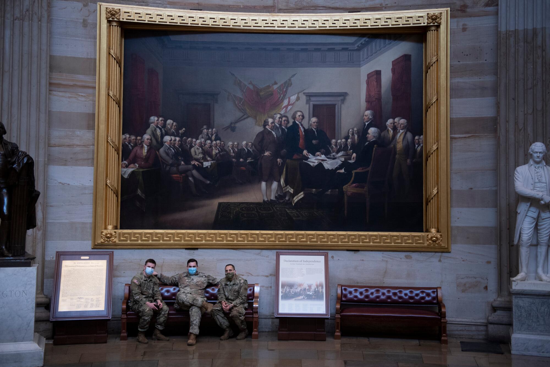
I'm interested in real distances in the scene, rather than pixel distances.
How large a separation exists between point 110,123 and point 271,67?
3107 mm

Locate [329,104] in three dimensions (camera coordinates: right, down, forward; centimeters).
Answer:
(102, -147, 996)

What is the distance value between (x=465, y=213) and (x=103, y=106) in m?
6.77

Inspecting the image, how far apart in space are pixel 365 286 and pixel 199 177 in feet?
11.8

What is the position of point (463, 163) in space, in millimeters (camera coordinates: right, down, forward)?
(3403, -367, 9656)

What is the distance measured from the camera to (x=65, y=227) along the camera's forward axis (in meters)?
9.58

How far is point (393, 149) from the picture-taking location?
985 centimetres

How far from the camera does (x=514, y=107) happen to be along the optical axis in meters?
9.32

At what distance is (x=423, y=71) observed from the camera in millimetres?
9852

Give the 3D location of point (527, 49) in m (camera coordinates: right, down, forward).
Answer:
(4.40, -2.32, 9.31)

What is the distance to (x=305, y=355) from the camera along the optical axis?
8289 millimetres

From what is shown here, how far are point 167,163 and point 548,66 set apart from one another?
694 cm

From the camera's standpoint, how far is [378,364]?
789 cm

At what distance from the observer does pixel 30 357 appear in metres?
7.50

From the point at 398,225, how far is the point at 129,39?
6006 millimetres

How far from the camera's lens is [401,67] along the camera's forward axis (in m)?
9.88

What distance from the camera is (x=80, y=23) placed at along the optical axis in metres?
9.69

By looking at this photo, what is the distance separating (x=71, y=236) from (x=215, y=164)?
2.88 meters
